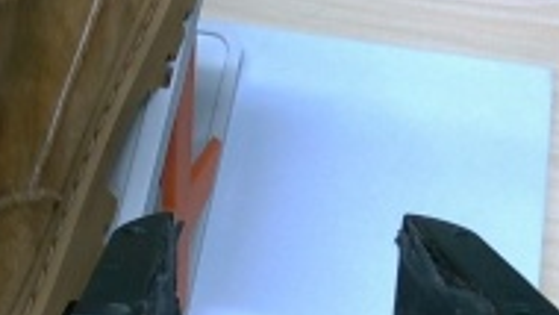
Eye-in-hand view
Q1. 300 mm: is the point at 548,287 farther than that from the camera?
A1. yes

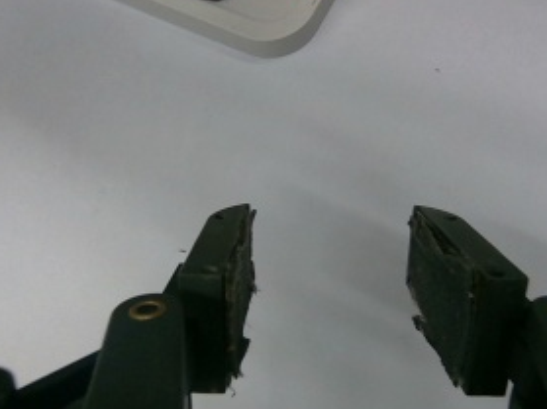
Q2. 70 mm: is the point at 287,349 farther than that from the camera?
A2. yes

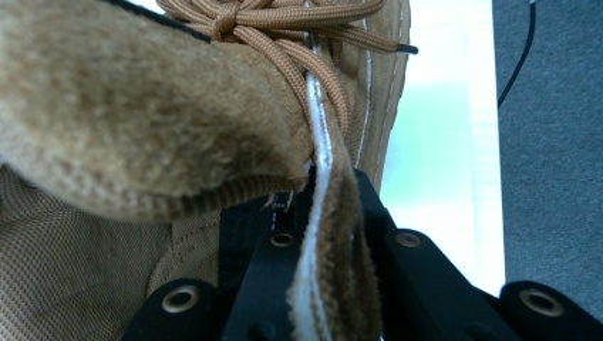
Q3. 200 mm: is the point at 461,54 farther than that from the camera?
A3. yes

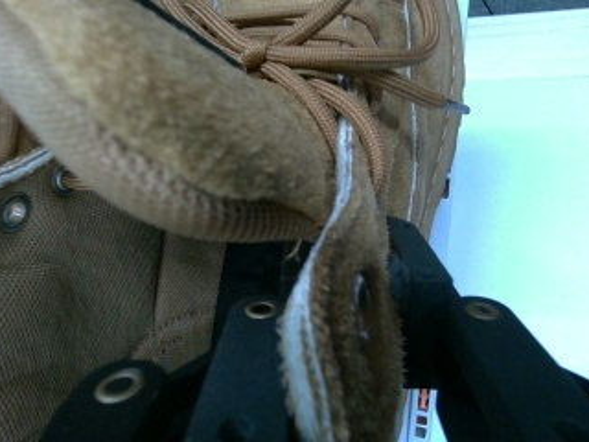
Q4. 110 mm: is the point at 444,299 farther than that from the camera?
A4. no

